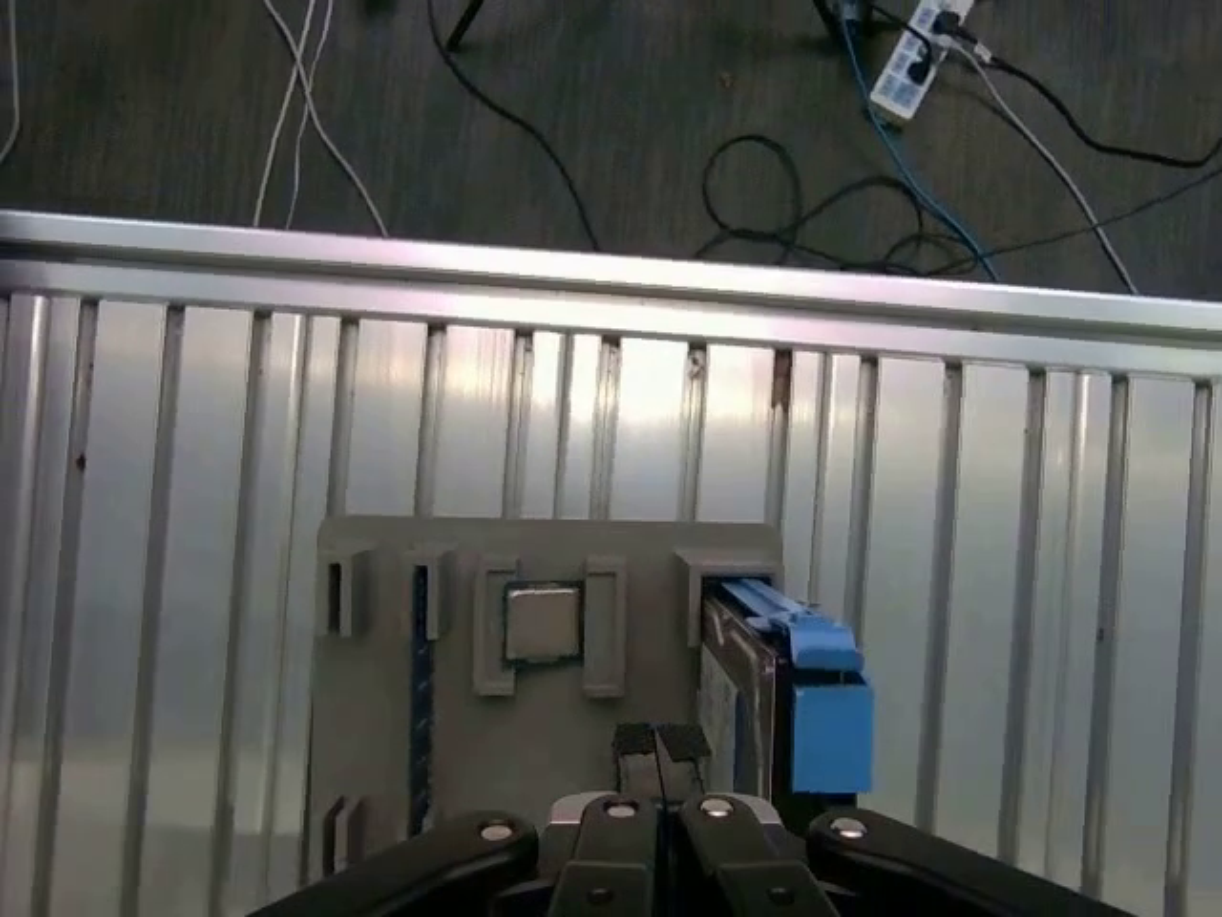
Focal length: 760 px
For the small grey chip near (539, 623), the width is 1.3 inches.
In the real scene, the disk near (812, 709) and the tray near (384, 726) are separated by 8.6 inches, point to point.
